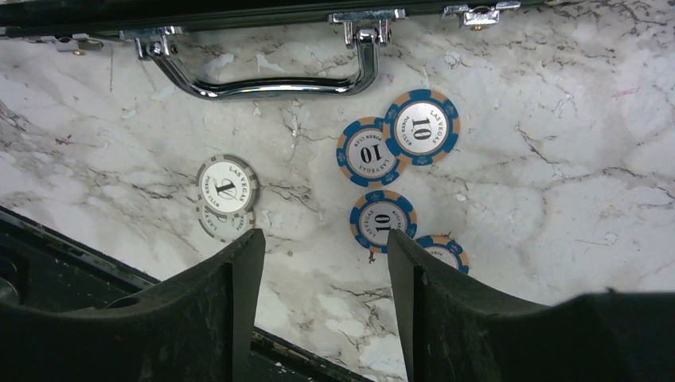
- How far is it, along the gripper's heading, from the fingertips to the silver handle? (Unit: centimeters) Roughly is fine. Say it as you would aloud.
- eight centimetres
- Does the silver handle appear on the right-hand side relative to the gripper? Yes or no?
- no
